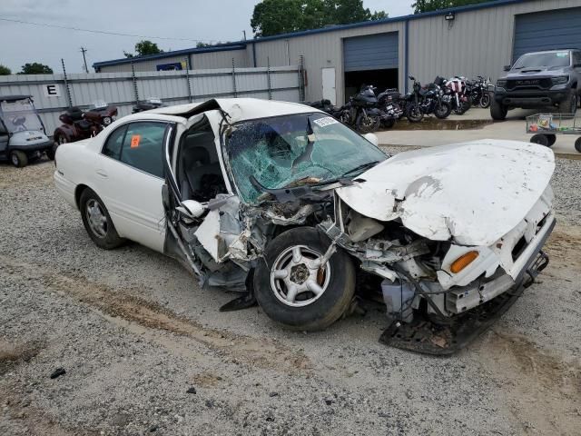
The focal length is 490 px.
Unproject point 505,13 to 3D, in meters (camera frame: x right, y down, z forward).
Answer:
(8.16, -7.78, 18.67)

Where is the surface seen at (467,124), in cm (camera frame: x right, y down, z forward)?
(540, -283, 1496)

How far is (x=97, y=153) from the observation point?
5.35 m

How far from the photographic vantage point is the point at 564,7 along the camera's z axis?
17.5m

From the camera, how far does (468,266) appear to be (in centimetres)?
293

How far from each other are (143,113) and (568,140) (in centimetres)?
965

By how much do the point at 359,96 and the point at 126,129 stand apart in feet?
37.4

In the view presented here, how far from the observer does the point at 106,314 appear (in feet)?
13.5

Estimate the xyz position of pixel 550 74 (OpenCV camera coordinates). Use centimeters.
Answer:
(709, -392, 1341)

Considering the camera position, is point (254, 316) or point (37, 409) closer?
point (37, 409)

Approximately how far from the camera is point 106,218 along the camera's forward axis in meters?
5.30

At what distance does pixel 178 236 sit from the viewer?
4254 mm

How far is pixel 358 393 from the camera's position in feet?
9.52

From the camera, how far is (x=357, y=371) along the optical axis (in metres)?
3.11

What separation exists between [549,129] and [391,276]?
314 inches

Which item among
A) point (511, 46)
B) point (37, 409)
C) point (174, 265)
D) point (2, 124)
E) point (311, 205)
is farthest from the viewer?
point (511, 46)

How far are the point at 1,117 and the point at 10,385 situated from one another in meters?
11.5

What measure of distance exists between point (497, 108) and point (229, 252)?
13.3 meters

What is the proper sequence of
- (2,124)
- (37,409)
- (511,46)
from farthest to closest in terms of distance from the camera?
(511,46)
(2,124)
(37,409)

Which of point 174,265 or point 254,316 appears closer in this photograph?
point 254,316

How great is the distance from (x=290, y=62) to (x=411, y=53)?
276 inches

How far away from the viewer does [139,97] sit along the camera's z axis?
18297 millimetres

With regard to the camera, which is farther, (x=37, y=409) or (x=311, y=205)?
(x=311, y=205)
